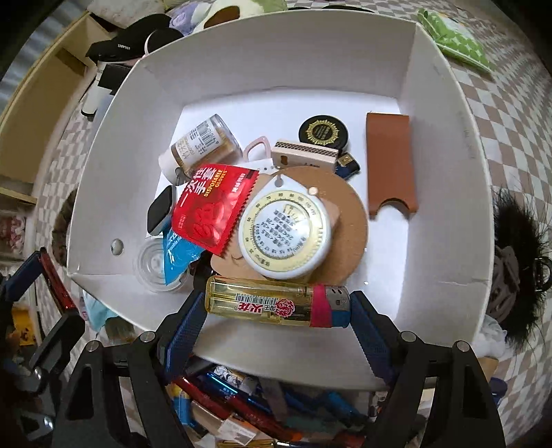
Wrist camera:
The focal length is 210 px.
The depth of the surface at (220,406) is 17.4 centimetres.
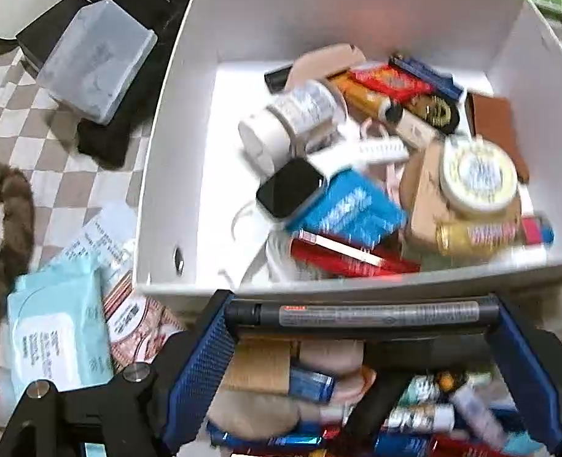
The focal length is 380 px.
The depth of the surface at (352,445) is 22.3 centimetres.
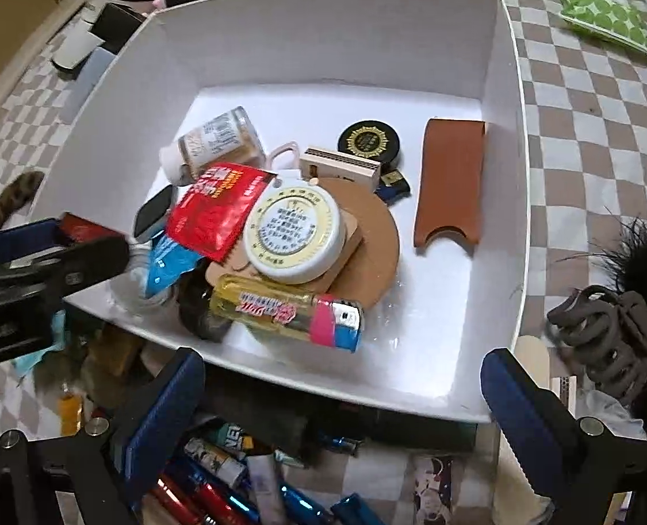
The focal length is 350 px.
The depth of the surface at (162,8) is 32.6 centimetres.
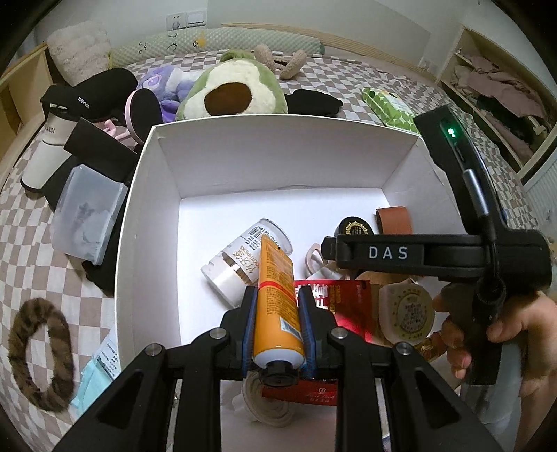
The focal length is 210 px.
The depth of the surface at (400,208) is 25.8 centimetres.
